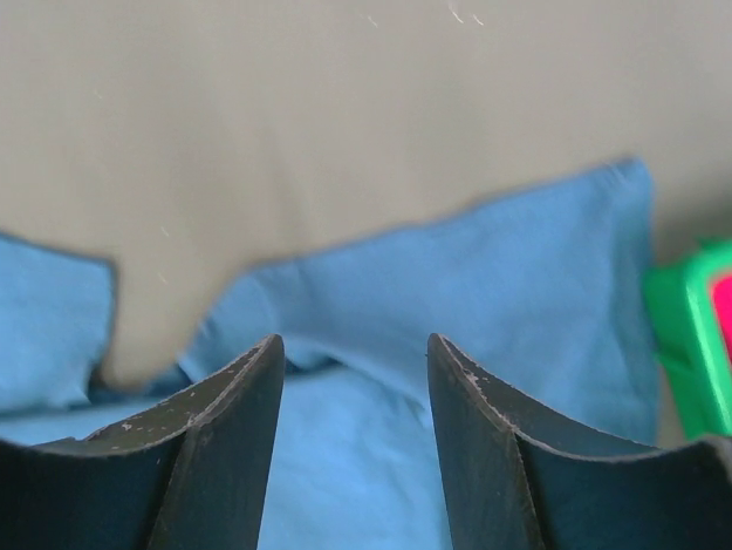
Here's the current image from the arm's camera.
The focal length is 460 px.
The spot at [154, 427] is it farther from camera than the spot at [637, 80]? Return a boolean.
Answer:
false
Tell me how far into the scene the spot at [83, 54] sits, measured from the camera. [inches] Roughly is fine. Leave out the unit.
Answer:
10
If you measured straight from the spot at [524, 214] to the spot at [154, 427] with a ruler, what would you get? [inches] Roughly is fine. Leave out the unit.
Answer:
10
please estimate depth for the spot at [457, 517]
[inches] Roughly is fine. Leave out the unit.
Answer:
4
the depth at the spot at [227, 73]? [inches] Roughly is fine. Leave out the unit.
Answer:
10
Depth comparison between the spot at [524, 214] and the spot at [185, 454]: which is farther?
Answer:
spot at [524, 214]
